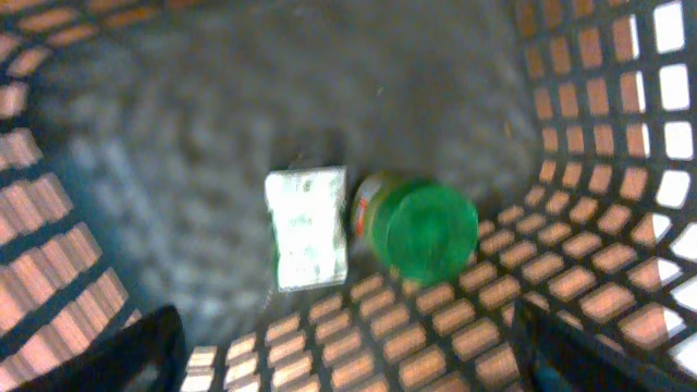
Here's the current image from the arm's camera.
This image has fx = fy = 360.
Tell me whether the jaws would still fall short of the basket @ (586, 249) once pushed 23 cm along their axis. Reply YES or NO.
NO.
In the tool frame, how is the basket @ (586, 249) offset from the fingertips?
16.2 cm to the right, 6.6 cm down and 12.9 cm forward.
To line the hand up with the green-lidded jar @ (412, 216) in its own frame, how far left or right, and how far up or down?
4.0 cm to the right and 3.6 cm down.
